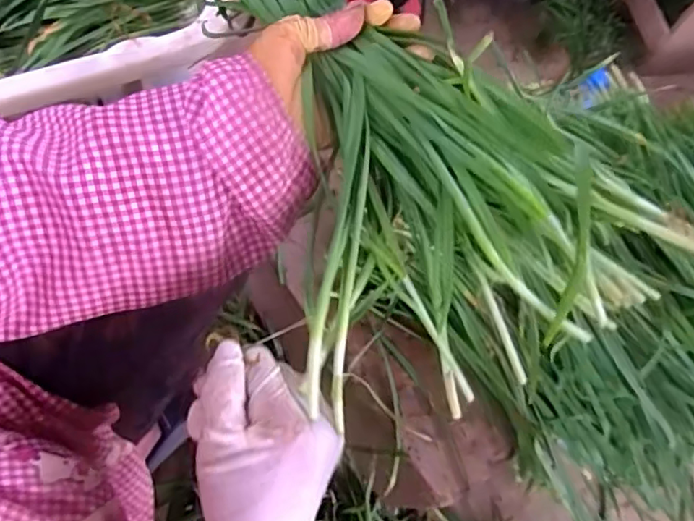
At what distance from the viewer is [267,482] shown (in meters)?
0.274

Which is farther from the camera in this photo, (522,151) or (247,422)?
(522,151)

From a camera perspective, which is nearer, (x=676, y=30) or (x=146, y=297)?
(x=146, y=297)

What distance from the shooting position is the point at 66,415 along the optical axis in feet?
1.232

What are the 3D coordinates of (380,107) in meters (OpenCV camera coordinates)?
(0.019, -0.091, 0.338)

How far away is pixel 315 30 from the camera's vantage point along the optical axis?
0.341 metres

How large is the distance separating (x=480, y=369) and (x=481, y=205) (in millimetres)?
239

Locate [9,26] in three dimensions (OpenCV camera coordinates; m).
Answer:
(-0.303, -0.210, 0.472)

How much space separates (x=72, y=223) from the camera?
301mm

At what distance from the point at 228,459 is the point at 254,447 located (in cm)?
1.4

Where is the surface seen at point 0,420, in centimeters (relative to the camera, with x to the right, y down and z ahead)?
(-21.8, 10.0, 35.0)

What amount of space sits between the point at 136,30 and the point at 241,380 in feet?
1.158

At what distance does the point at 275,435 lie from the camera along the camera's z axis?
27.6 cm

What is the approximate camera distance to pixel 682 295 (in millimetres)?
540

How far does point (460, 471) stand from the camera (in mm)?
532

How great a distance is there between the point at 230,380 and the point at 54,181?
0.466ft

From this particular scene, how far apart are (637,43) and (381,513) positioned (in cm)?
94.2

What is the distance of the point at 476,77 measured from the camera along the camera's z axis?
0.342 m

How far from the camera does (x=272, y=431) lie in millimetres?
276

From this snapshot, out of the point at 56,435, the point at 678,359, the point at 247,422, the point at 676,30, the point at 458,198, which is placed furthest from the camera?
the point at 676,30

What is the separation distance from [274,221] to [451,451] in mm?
300

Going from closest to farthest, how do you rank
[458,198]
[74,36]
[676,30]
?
[458,198], [74,36], [676,30]

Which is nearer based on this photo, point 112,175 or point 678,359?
point 112,175
